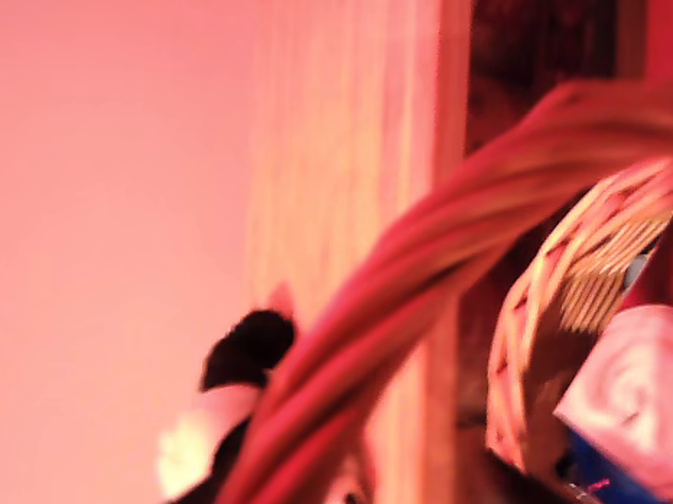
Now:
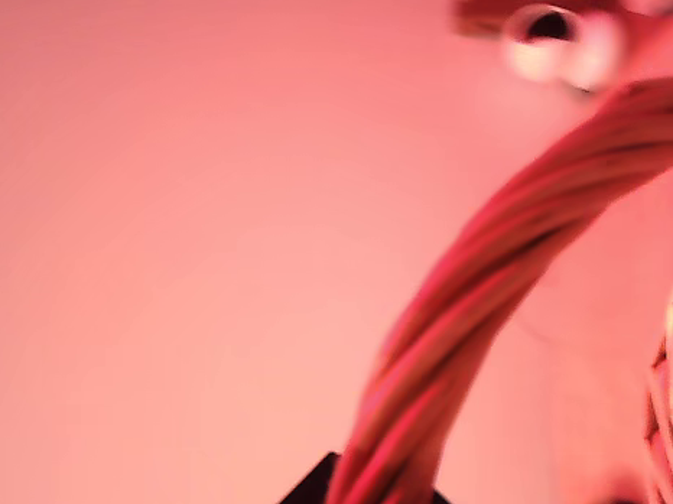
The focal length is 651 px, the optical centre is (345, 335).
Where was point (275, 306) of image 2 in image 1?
out of view
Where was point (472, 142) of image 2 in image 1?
out of view
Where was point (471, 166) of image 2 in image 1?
out of view
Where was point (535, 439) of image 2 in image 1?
[230, 251]
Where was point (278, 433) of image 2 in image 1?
out of view
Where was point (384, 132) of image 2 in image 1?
out of view
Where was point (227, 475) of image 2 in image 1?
out of view
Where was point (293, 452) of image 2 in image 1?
out of view
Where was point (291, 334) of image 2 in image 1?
out of view
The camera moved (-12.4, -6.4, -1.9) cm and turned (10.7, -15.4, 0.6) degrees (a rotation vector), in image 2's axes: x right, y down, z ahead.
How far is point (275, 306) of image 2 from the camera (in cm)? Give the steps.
In image 1: out of view, so can't triangulate
Depth by eye ≈ 63.4 cm
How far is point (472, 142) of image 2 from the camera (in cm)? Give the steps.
In image 1: out of view, so can't triangulate
Depth by eye ≈ 73.8 cm
